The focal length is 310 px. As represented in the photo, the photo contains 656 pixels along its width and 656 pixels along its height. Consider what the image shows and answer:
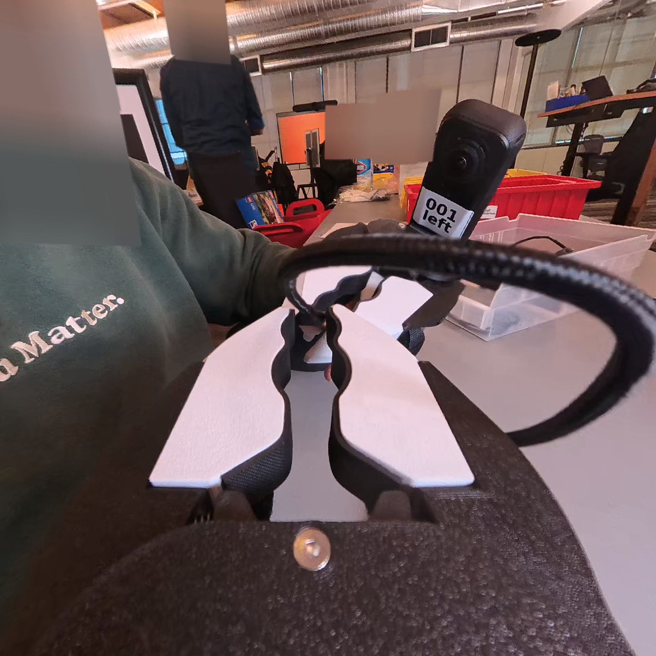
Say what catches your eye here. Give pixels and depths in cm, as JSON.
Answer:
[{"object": "tabletop", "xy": [585, 482], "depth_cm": 24.3}]

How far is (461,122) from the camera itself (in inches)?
6.91

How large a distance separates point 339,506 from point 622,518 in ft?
0.620

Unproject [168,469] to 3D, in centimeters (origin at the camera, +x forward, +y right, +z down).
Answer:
(6.4, -3.3, 3.0)

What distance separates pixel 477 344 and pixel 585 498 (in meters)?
0.210

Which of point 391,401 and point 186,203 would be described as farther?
point 186,203

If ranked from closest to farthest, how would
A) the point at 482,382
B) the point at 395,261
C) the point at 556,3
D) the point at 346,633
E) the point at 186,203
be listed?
the point at 346,633, the point at 395,261, the point at 482,382, the point at 186,203, the point at 556,3

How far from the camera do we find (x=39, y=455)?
191mm

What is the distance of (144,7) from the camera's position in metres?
4.240

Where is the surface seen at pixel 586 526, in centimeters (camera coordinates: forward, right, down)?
(21.5, 17.1, 13.1)

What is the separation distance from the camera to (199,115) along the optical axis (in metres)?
1.302

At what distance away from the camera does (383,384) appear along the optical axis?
0.288 feet

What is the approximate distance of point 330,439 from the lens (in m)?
0.083

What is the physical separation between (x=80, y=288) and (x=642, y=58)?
25.429ft

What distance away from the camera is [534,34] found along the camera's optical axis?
336.5 centimetres

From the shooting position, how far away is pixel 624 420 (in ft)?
0.960

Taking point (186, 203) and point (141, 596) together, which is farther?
point (186, 203)

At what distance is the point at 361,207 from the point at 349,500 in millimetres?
1309
